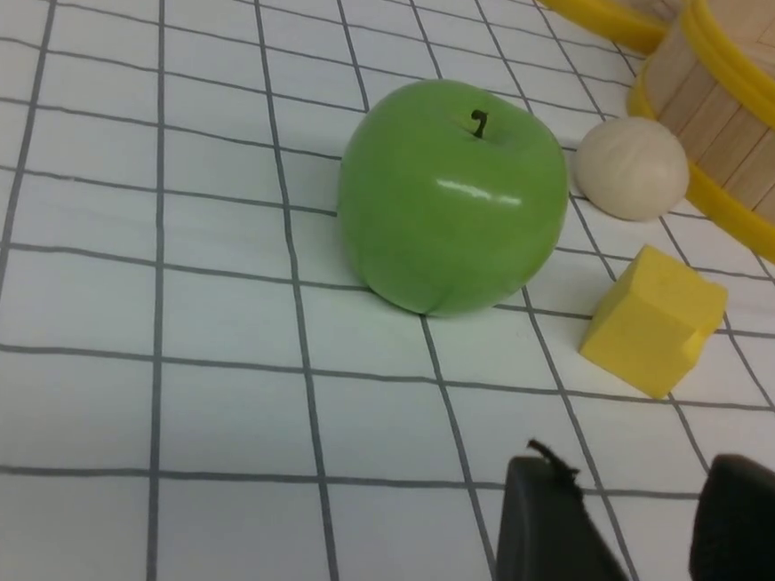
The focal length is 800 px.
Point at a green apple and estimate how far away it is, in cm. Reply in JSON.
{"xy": [452, 191], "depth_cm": 24.7}
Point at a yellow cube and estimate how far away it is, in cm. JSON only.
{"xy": [658, 315], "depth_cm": 28.1}
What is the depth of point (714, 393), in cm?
31.1
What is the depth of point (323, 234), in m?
0.305
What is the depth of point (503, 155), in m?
0.253
